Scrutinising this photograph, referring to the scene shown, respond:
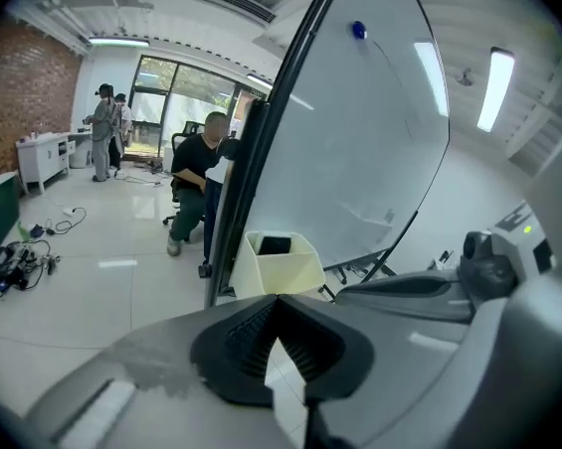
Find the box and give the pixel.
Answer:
(281, 276)

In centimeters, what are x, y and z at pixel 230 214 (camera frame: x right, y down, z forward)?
(-7.1, -1.4, 20.4)

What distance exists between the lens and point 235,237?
229 millimetres

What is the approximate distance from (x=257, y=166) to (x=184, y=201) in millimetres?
1169

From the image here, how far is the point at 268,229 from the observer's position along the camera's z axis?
0.877ft

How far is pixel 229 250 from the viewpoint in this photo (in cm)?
23.5

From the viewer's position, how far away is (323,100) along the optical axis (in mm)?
178

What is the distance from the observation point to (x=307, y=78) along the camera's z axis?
14.9cm

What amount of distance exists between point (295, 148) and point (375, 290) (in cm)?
20.0

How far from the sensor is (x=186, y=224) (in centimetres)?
115.5

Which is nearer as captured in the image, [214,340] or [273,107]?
[214,340]

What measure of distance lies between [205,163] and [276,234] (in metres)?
1.134

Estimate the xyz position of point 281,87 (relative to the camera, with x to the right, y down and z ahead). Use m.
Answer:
(0.003, -0.168, 0.144)

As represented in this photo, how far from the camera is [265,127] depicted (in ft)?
0.537

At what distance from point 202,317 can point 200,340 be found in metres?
0.019

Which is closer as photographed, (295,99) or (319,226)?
(295,99)

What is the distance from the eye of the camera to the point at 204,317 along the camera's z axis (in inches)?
2.45
